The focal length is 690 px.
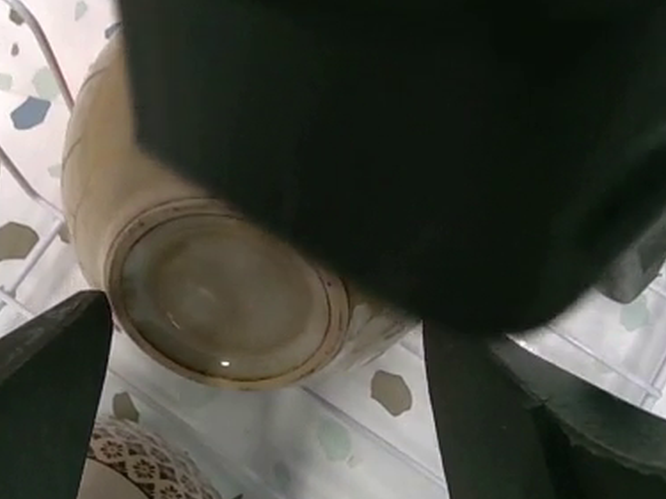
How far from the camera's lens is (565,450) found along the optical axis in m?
0.077

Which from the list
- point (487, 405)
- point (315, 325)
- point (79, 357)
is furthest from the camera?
point (315, 325)

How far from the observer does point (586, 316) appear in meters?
0.246

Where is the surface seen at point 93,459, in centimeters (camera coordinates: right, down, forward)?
(-5.7, 4.9, 16.5)

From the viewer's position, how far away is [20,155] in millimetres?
252

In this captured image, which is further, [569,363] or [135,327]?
[569,363]

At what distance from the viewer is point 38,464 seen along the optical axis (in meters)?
0.108

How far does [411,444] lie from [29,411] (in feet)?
0.516

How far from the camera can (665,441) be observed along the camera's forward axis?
0.078 m

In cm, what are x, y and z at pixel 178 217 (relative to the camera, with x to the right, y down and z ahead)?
(-3.1, -0.6, 13.7)

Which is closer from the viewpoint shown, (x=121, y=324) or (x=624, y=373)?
(x=121, y=324)

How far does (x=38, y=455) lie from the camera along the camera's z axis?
0.354ft

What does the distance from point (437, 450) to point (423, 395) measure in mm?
18

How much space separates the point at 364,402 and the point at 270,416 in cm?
3.2

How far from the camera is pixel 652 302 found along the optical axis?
248 mm

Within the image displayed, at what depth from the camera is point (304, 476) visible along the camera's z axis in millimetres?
235

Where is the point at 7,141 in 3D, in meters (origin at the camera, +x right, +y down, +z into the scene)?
(-0.123, -0.041, 0.253)

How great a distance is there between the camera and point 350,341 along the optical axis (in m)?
0.155

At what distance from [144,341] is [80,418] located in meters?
0.028

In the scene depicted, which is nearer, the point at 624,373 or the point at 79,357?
the point at 79,357

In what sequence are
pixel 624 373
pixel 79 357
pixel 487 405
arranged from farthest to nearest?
pixel 624 373 → pixel 79 357 → pixel 487 405

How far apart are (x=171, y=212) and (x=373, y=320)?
5.2 cm
